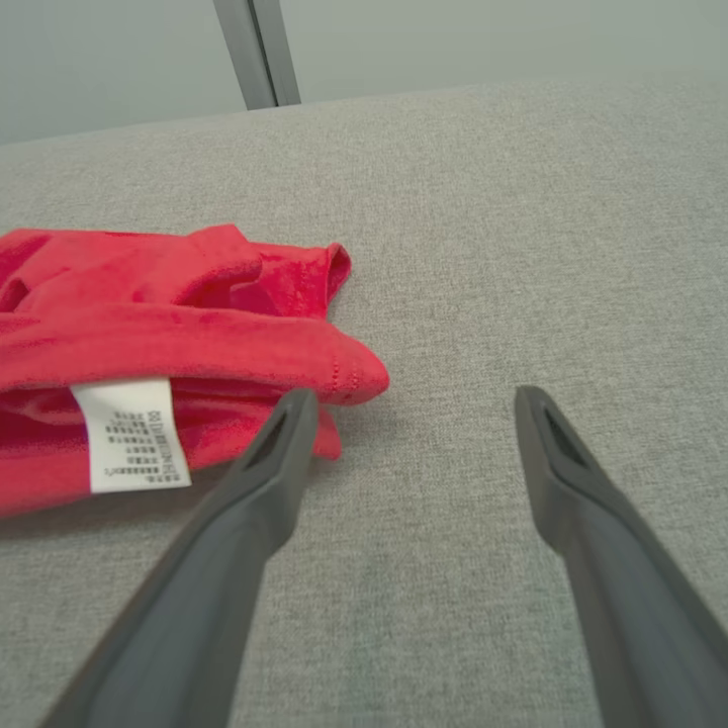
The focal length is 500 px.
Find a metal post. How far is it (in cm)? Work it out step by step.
Pixel: (254, 51)
Endpoints: (231, 57), (288, 44)
Span in the image = √((288 − 231)² + (57 − 44)²) = 58 px
Real span ≈ 7.4 cm
Distance = focal length × real span ÷ span in the image = 500 × 7.4 ÷ 58 = 63.8 cm
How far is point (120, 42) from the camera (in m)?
0.589
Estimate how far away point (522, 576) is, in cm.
14.3
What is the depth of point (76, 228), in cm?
26.9
